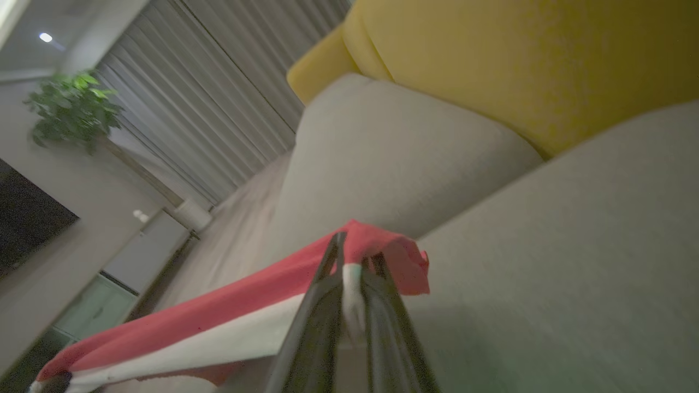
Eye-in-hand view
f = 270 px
If I'm looking through this camera, how far away is the potted plant at (70, 109) in m? Answer in JSON.
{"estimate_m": 2.37}

I want to know how far the spot at pixel (94, 190) is from the potted plant at (70, 109). [m] Answer in JSON.
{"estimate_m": 0.77}

Is the spot at pixel (274, 49) or is the spot at pixel (430, 346) the farther one from the camera? Answer in JSON.
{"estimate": "spot at pixel (274, 49)"}

Depth reading at the spot at pixel (532, 328) in m? Answer in JSON.
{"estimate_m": 0.16}

How far are the spot at pixel (243, 172) and the spot at pixel (532, 328) from each other in m? Answer in JSON.
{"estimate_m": 3.92}

Is the camera more than 6 m away from the spot at pixel (159, 173)? Answer in JSON.
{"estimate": false}

How far is the spot at pixel (173, 169) from me, looking through this camera in m? Answer in JSON.
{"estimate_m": 3.56}

